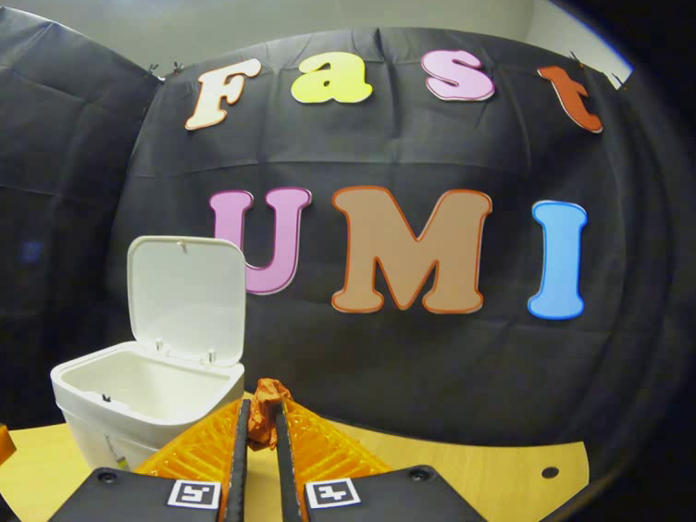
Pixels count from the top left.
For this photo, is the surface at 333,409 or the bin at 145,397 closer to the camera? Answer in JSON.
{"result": "bin at 145,397"}
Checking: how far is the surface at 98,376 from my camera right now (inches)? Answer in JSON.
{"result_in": 10.9}
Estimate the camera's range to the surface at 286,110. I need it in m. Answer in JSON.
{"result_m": 0.773}
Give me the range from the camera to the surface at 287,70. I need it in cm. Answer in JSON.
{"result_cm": 77.8}
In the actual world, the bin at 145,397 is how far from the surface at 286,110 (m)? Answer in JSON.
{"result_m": 0.865}
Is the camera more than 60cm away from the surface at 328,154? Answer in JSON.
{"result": true}
